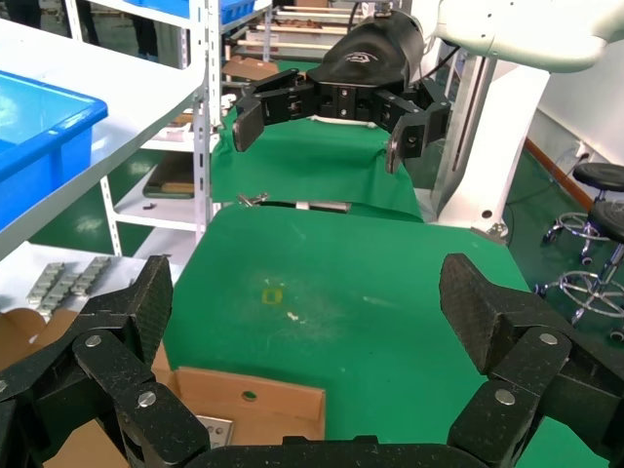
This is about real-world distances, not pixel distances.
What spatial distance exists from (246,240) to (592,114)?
3050 millimetres

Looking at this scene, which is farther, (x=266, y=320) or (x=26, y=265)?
(x=26, y=265)

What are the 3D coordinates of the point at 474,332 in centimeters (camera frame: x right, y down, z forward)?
(5.1, 3.1, 13.9)

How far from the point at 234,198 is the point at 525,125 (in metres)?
1.199

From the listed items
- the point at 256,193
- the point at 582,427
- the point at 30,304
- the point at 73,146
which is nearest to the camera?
the point at 582,427

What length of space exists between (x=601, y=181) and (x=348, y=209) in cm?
147.3

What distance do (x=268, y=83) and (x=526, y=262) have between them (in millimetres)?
2369

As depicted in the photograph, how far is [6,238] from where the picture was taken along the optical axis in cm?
30.3

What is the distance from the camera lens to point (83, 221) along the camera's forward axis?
2169 mm

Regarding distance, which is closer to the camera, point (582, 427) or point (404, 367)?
point (582, 427)

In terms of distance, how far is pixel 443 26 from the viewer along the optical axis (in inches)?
21.73

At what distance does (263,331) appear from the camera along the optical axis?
0.618m

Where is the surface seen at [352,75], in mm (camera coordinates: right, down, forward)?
(30, -120, 325)

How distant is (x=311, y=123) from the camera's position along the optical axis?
1.455 meters

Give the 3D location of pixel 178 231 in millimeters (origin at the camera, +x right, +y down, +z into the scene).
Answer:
(-659, -12, 2045)

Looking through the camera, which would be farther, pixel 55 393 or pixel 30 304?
pixel 30 304

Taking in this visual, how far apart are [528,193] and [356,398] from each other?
115.73 inches

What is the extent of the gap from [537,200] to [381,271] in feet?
8.673

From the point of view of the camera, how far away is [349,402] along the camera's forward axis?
0.537 meters

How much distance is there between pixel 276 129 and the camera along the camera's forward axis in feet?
4.624

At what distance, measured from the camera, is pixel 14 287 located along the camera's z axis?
80.2cm

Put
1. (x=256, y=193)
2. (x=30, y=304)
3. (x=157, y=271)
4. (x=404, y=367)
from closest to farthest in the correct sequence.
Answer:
(x=157, y=271), (x=404, y=367), (x=30, y=304), (x=256, y=193)

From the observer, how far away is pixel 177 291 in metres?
0.672
